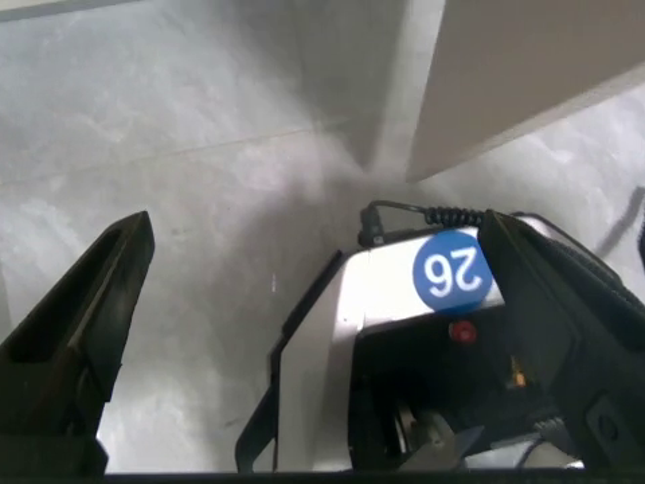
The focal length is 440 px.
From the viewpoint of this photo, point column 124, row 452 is 28.1 inches away.
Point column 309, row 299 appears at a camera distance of 20.8 inches.
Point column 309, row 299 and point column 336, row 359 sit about 3.0 inches from each other.
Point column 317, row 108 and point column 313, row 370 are 18.2 inches apart.
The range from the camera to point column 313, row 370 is 19.8 inches.
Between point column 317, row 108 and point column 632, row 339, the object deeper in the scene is point column 317, row 108.
